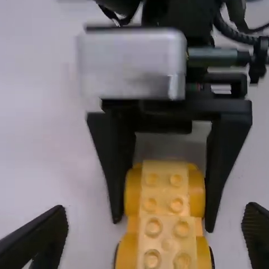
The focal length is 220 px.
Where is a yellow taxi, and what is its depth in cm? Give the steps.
Pixel: (166, 188)
Edge pixels: (125, 214), (204, 214)
Size in pixels = 204 - 125 = 79 px
True size ≈ 5.1 cm
Distance from the camera = focal length × true size / size in pixels = 220 × 5.1 / 79 = 14.2 cm
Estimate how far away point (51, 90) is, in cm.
24.5
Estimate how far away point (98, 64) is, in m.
0.084
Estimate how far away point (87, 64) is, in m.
0.085
